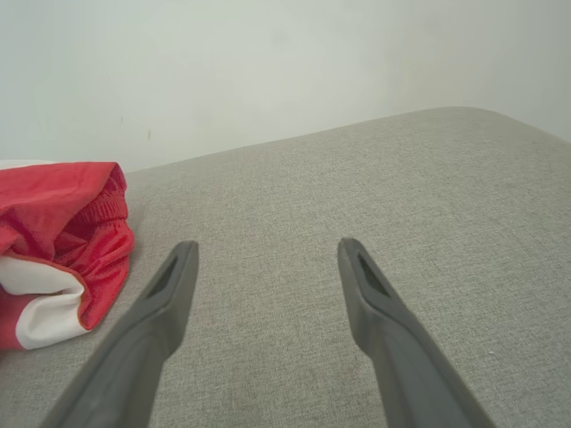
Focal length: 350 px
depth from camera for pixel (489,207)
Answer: 25.7 cm
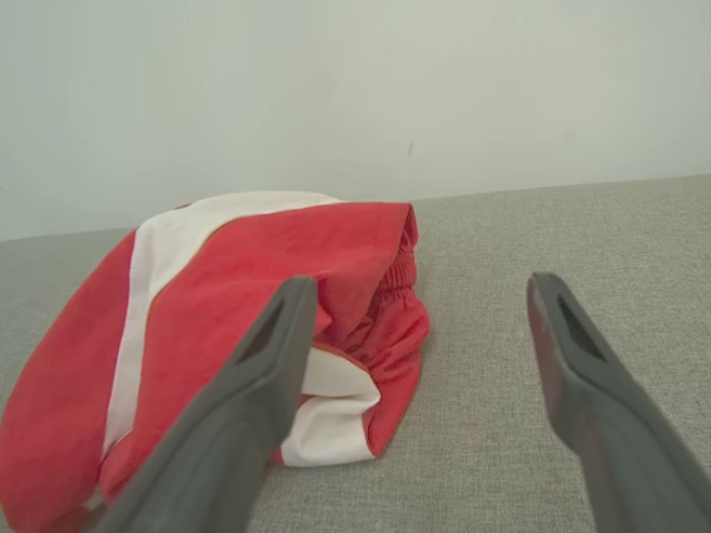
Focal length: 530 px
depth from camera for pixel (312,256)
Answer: 23.3 cm
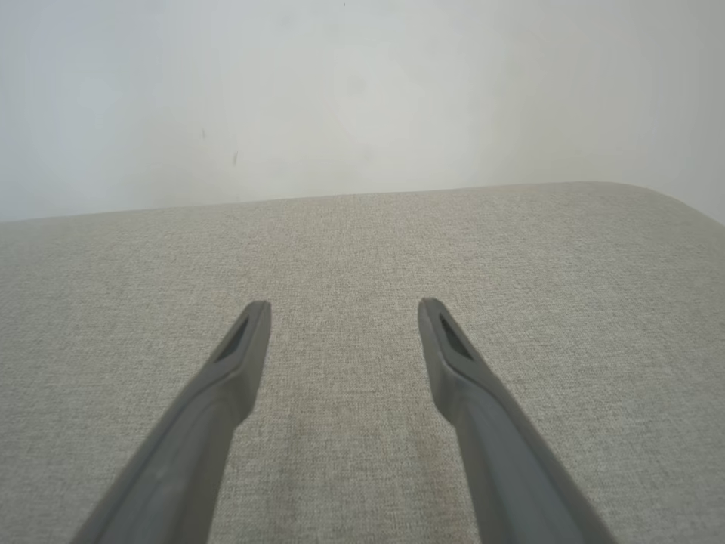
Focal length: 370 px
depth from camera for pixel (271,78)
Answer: 45.8 cm
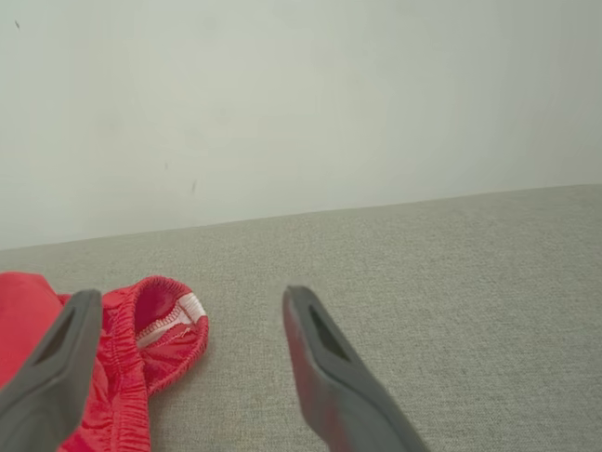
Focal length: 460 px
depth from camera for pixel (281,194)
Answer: 64.9 cm
